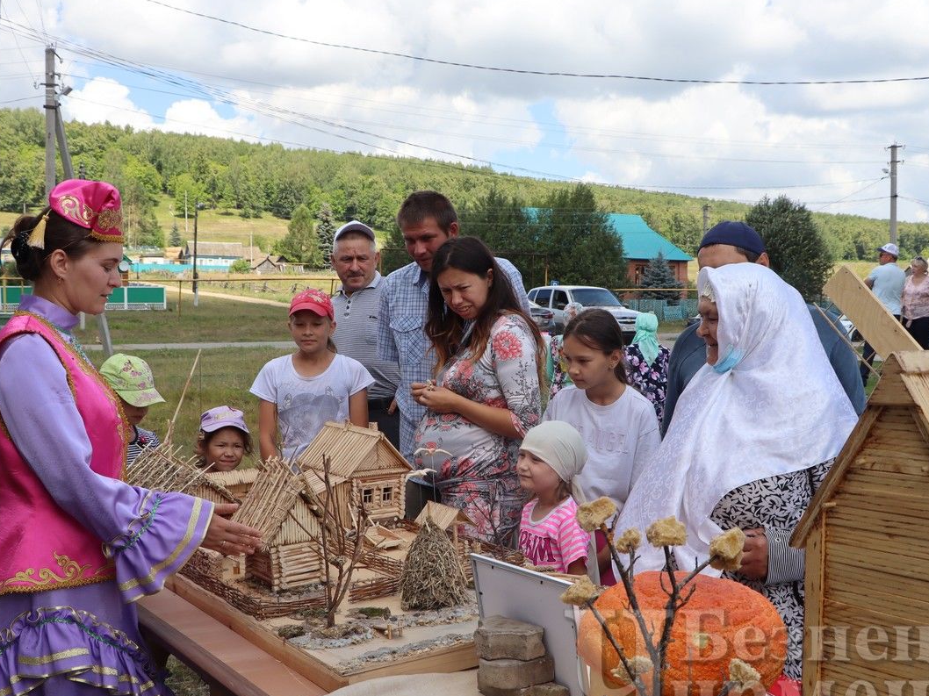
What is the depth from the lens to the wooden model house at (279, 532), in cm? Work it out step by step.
Opposite edges: (265, 462), (294, 588)
Actual size across the line of sight ~ 35.3 cm
Size in the image = sqrt((294 - 265)**2 + (588 - 462)**2) = 129 px
Focal length ~ 930 px
Depth = focal length * actual size / size in the image = 930 * 35.3 / 129 = 254.5 cm
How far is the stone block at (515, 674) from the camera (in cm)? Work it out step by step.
Opposite edges: (477, 676), (554, 670)
Actual size across the line of sight ~ 14.9 cm
Size in the image = sqrt((554 - 477)**2 + (676 - 670)**2) = 77 px
Depth = focal length * actual size / size in the image = 930 * 14.9 / 77 = 180.0 cm
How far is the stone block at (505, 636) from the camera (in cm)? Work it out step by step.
Opposite edges: (474, 638), (544, 639)
Actual size across the line of sight ~ 13.6 cm
Size in the image = sqrt((544 - 474)**2 + (639 - 638)**2) = 70 px
Depth = focal length * actual size / size in the image = 930 * 13.6 / 70 = 180.7 cm
